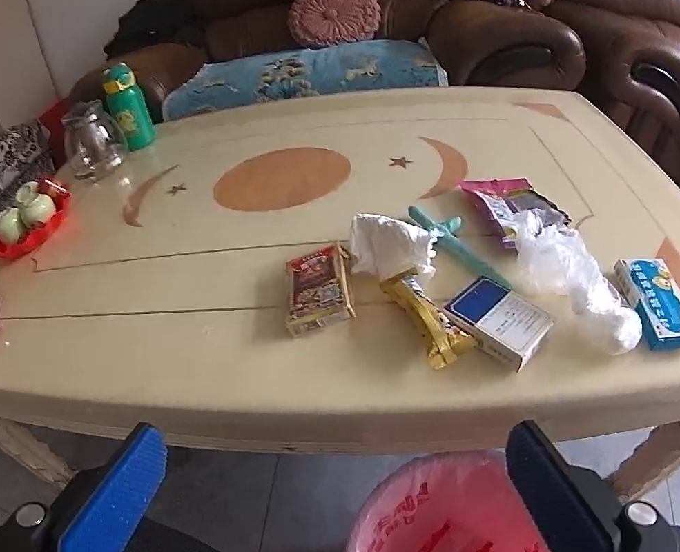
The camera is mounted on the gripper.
Where in the image can you see a green bottle? If it isn't there, say "N/A".
Answer: (125, 106)
Depth to the red-brown packet, please. I need it in centimetres. If it isn't there, say "N/A".
Answer: 38.9 cm
Can you tell how far pixel (600, 67) is from the camera (centimetres)?
Answer: 112.5 cm
pink snack wrapper visible?
Answer: yes
ok so pixel (628, 108) and pixel (287, 312), which one is further away from the camera in this shot
Answer: pixel (628, 108)
